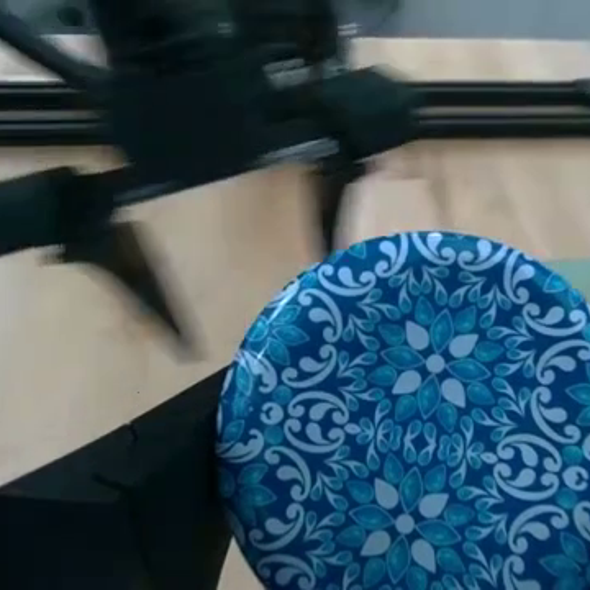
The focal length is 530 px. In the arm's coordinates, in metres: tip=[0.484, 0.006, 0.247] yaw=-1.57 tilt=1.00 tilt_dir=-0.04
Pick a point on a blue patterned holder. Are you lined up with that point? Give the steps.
Blue patterned holder: pixel (433, 412)
Where the gripper would land, going straight down: (424, 382)
Error right in the picture ~ -0.004 m
Error up in the picture ~ -0.018 m
Picture right, in the arm's axes = (cos(yaw), sin(yaw)) = (cos(-1.57), sin(-1.57)) = (0.001, -1.000)
Picture up, in the arm's axes = (-sin(yaw), cos(yaw)) = (1.000, 0.001)
Move = error right * picture right + error up * picture up = -0.004 * (0.001, -1.000) + (-0.018) * (1.000, 0.001) = (-0.018, 0.004) m
New position = tip + move = (0.484, 0.006) + (-0.018, 0.004) = (0.466, 0.010) m
Length of the move = sqrt((-0.018)**2 + 0.004**2) = 0.018 m
Lined up (within 0.02 m)? 0.018 < 0.02, so yes
